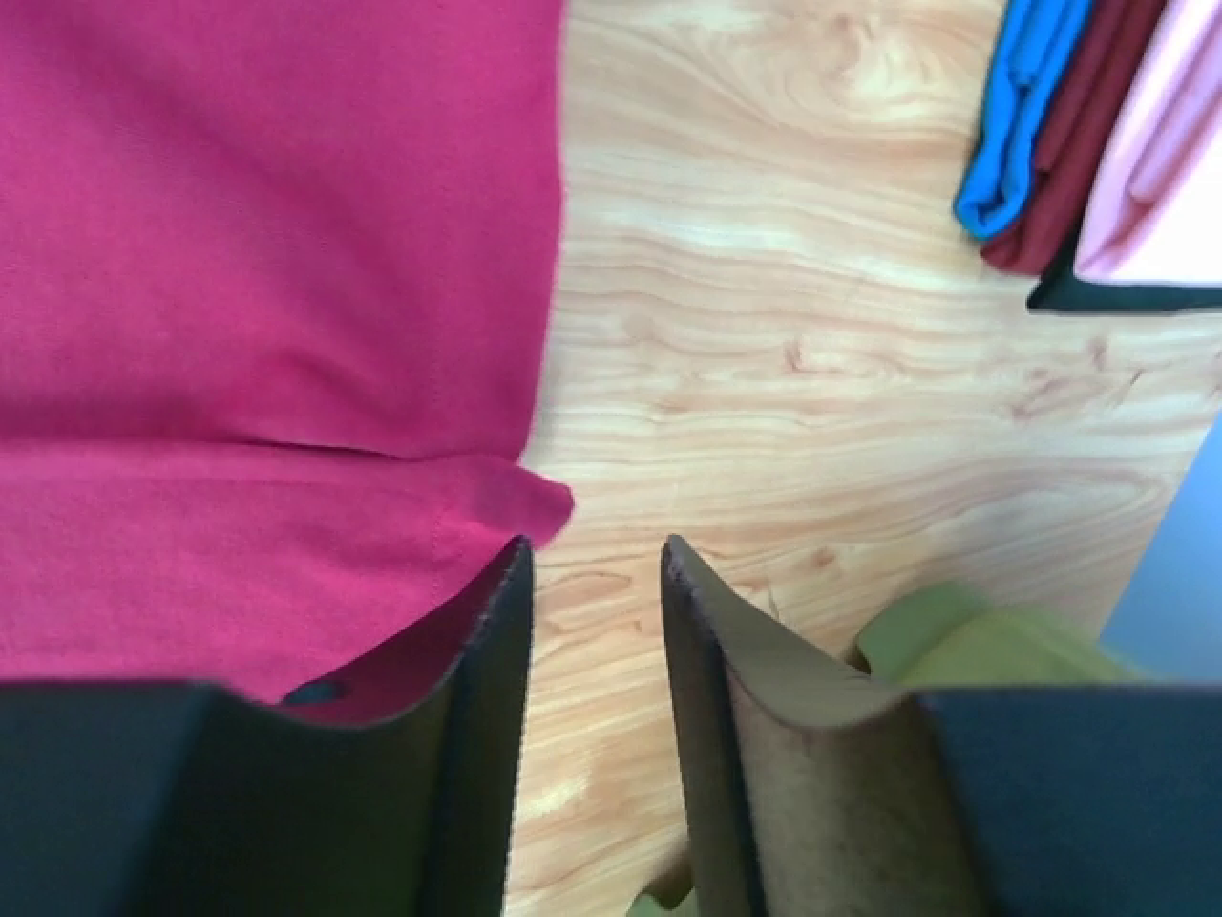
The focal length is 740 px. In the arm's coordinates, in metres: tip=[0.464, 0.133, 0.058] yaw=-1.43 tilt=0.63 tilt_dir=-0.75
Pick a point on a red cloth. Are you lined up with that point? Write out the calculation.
Red cloth: at (1075, 132)
Where the gripper would land if lowered straight down: (537, 493)
Error right in the image: about 0.146 m
Error up in the image: about 0.072 m
Image right, in the arm's axes = (cos(yaw), sin(yaw)) = (cos(-1.43), sin(-1.43)) = (0.140, -0.990)
Image up, in the arm's axes = (-sin(yaw), cos(yaw)) = (0.990, 0.140)
Move = error right * image right + error up * image up = 0.146 * (0.140, -0.990) + 0.072 * (0.990, 0.140) = (0.092, -0.134) m
New position = tip + move = (0.464, 0.133) + (0.092, -0.134) = (0.556, -0.001) m
Distance to move = sqrt(0.092^2 + (-0.134)^2) = 0.163 m
Lined up (within 0.02 m)? 0.163 >= 0.02, so no
